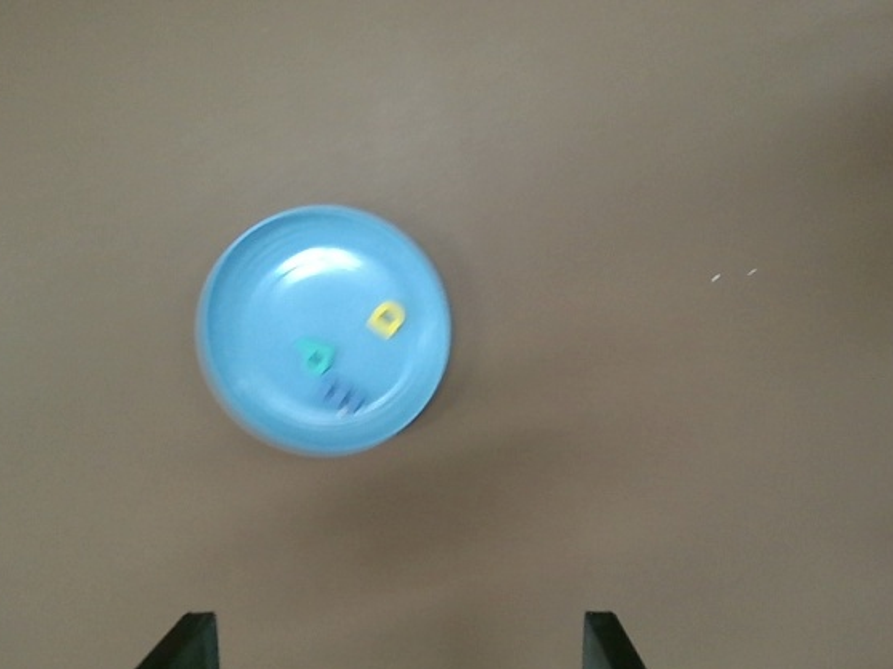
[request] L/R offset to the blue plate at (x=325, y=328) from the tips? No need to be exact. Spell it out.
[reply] left: three inches
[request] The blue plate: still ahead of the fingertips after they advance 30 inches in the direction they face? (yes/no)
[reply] no
